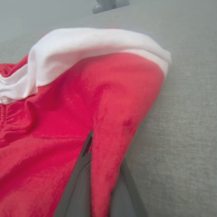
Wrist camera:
> I want to know how far pixel (213, 12) is from the camera. Round it. Say it as you would aloud.
fourteen centimetres
> How far off is pixel (17, 10) from whoever took this picture? Round it. Say it as you would aloud.
fifty-eight centimetres
> distance camera pixel (165, 30)
Round it. Say it as you would aloud.
sixteen centimetres
> What's the length of the vector from pixel (168, 114) to pixel (213, 12)? Round it. Say it as you would aloud.
eleven centimetres
